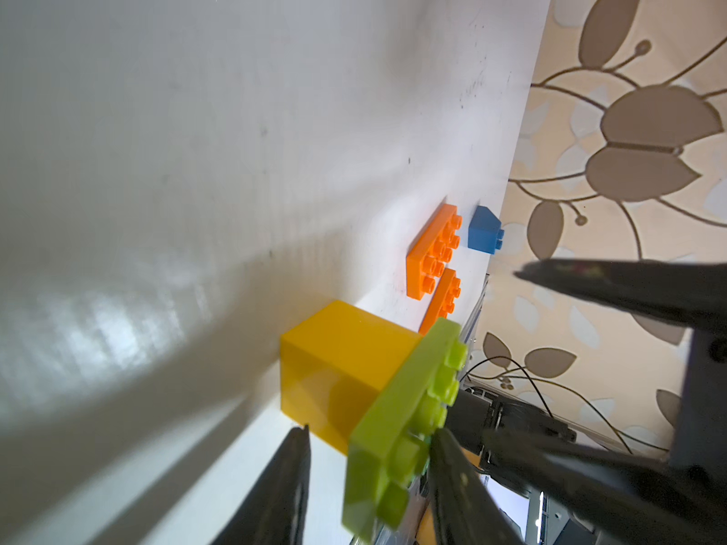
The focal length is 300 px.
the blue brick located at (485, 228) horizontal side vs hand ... right
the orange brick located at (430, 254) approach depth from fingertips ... 11.0 cm
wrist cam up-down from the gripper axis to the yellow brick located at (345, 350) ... up 2.4 cm
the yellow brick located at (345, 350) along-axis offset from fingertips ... 1.3 cm
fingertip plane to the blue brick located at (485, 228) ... 23.2 cm
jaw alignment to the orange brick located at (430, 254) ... right 3.7 cm, then up 1.2 cm
